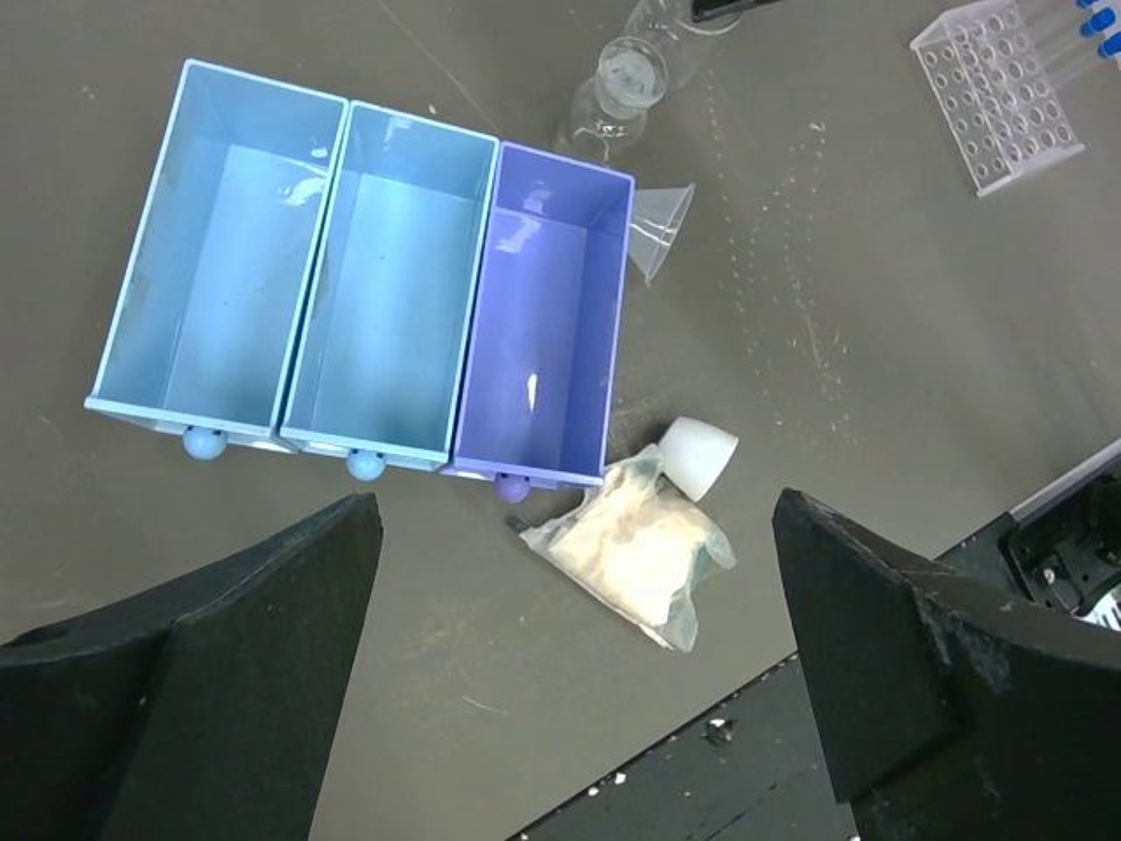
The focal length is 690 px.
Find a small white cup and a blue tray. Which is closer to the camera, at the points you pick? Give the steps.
Small white cup: pixel (694, 447), depth ~ 39.3 cm
Blue tray: pixel (197, 360), depth ~ 35.5 cm
Comparison: 35.5 < 39.3
Answer: blue tray
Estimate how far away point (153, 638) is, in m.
0.073
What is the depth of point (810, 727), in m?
0.422
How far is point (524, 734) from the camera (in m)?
0.379
